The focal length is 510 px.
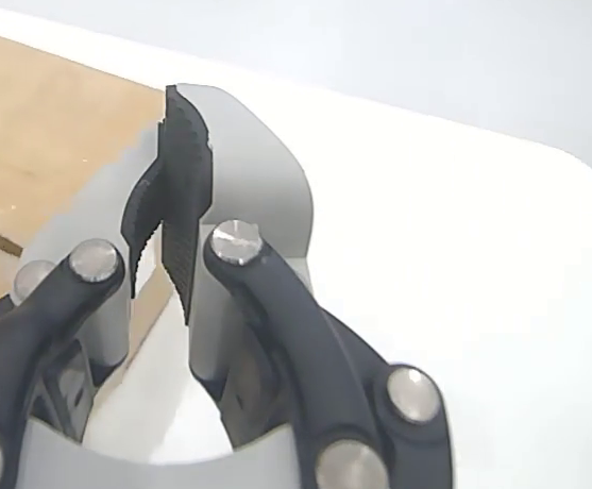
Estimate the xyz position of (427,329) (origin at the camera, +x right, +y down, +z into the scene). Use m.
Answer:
(0.085, 0.055, 0.394)

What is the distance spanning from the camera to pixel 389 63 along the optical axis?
1.45 metres

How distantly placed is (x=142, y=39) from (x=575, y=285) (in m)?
1.35

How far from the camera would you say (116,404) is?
1.122 feet

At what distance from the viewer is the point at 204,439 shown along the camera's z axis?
340 mm

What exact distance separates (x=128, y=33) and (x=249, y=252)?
1.56 metres

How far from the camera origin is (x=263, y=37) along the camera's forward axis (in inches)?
57.69

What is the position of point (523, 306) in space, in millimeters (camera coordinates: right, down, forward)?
(153, 41, 410)

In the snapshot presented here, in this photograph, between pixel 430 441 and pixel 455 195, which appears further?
pixel 455 195

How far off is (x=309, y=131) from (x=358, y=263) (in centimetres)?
13.4

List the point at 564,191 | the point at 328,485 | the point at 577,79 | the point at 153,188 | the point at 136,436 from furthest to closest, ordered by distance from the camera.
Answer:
1. the point at 577,79
2. the point at 564,191
3. the point at 136,436
4. the point at 153,188
5. the point at 328,485

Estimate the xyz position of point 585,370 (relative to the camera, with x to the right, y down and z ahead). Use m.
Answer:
(0.182, 0.078, 0.392)

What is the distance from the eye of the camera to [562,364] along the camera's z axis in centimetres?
39.2

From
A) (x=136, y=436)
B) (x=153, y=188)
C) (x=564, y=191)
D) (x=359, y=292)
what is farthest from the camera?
(x=564, y=191)

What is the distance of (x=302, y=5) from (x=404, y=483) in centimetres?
167.6

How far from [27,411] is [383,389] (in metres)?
0.05

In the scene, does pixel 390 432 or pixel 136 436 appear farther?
pixel 136 436

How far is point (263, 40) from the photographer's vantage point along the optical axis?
1.46 meters

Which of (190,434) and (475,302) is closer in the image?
(190,434)

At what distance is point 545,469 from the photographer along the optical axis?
14.11 inches

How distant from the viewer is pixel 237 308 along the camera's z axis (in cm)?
8.6

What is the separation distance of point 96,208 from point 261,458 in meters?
0.05

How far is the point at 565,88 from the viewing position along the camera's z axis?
1.45 metres
